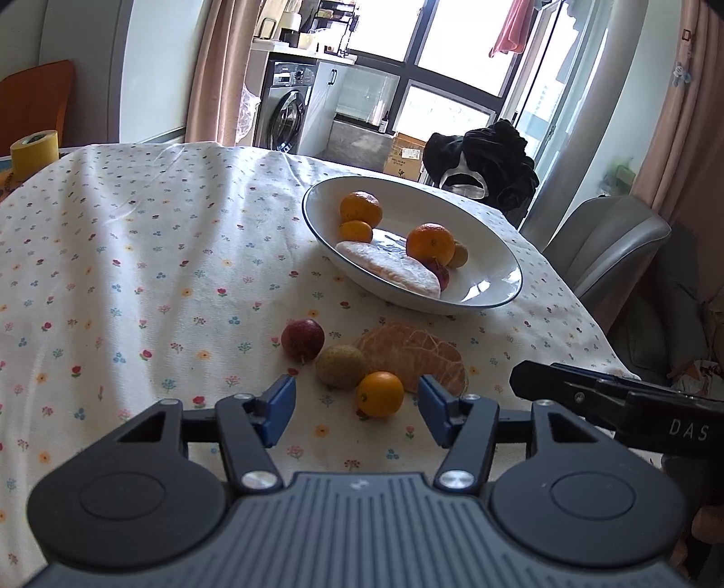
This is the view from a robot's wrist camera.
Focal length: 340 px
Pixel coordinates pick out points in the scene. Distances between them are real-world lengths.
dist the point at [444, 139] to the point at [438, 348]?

Approx. 117.1 cm.

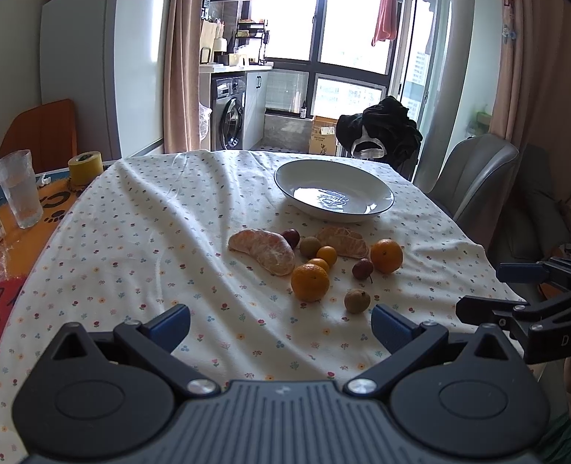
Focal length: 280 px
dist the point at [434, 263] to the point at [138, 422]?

Approx. 41.8 cm.

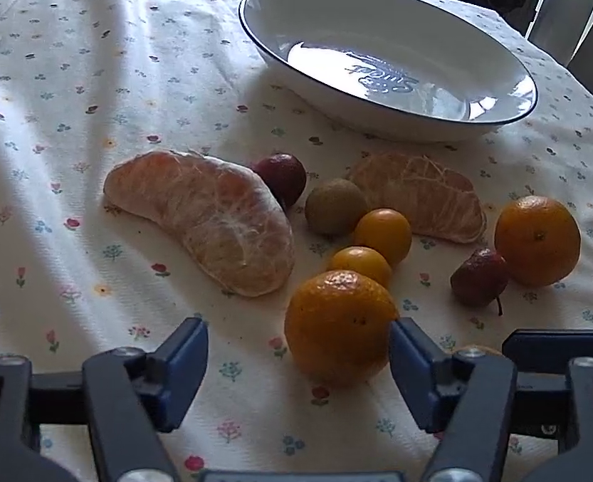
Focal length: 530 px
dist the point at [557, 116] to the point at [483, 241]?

Approx. 20.0 cm.

